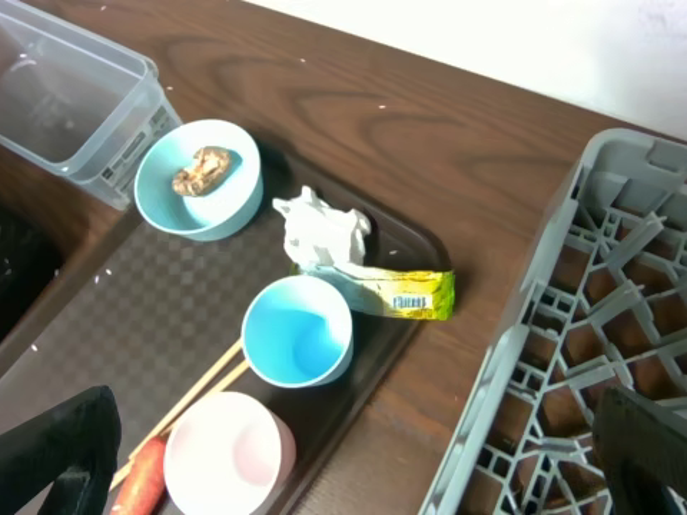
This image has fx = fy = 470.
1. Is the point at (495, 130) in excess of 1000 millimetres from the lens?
no
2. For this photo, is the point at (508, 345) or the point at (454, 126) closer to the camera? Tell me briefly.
The closer one is the point at (508, 345).
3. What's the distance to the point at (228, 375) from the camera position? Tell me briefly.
398 millimetres from the camera.
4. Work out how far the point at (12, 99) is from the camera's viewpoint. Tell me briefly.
573 millimetres.
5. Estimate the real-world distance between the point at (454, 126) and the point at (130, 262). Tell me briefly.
roughly 346 millimetres
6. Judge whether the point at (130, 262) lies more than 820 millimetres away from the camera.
no
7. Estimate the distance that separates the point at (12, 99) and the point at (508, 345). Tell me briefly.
Straight line: 632 millimetres.
